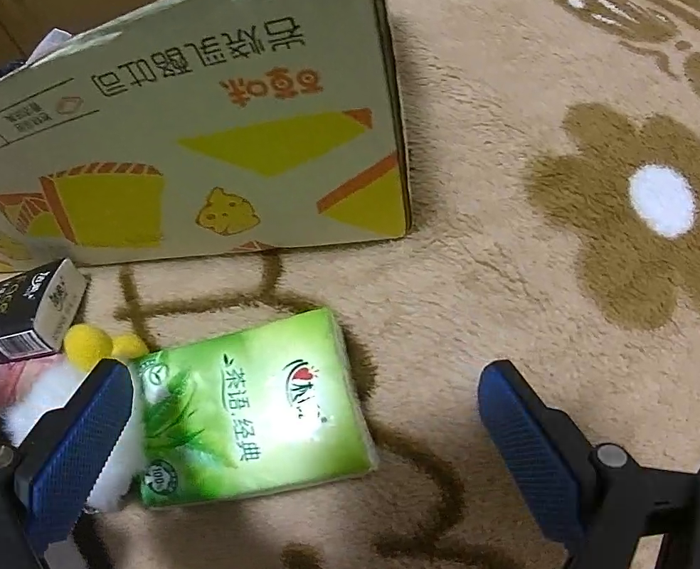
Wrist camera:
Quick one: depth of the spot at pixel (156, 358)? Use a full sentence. In this image, the depth of the spot at pixel (156, 358) is roughly 136 millimeters.
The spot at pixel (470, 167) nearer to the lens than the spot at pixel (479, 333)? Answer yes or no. no
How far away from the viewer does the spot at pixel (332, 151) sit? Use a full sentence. The estimated depth of the spot at pixel (332, 151) from the camera is 123 millimeters.
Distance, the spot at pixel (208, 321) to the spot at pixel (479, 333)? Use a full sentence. The straight-line distance between the spot at pixel (208, 321) and the spot at pixel (479, 333) is 103 millimeters.
